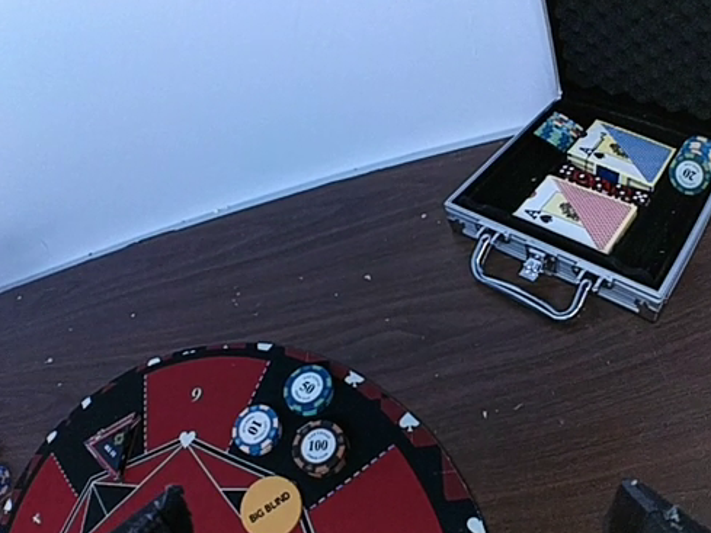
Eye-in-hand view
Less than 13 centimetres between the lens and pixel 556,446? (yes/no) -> no
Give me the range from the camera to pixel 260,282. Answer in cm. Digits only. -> 49.1
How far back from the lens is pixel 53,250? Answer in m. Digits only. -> 0.675
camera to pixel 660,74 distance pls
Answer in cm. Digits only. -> 37.7
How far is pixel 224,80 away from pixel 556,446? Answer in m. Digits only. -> 0.474
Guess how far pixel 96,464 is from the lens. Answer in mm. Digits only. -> 394
